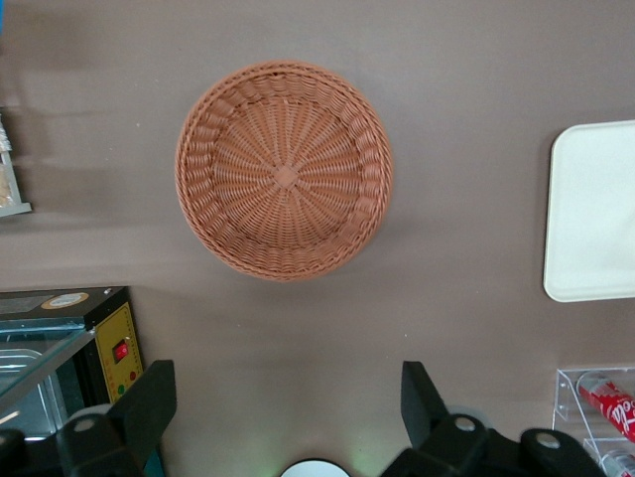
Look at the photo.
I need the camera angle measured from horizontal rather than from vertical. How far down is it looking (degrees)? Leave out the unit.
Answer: 76
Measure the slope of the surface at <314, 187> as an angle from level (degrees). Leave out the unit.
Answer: 1
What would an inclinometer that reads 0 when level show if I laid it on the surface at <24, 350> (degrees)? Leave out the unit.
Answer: 37
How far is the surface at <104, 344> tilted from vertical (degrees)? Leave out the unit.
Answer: 0
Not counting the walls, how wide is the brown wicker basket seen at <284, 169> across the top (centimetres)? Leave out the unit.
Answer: 27.6
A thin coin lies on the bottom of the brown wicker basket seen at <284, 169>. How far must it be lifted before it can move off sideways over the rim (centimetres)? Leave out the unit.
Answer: 4.5
